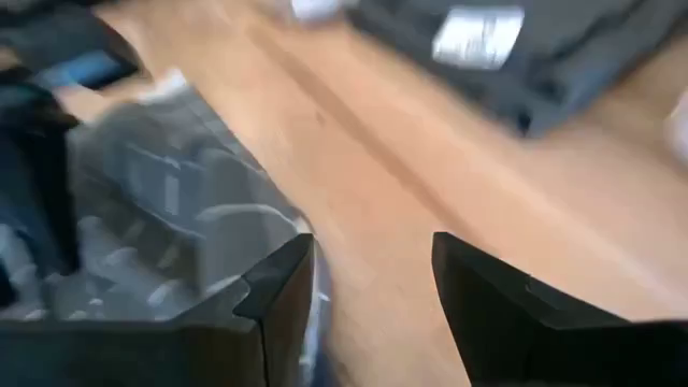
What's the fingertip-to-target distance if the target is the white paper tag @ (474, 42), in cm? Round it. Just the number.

19

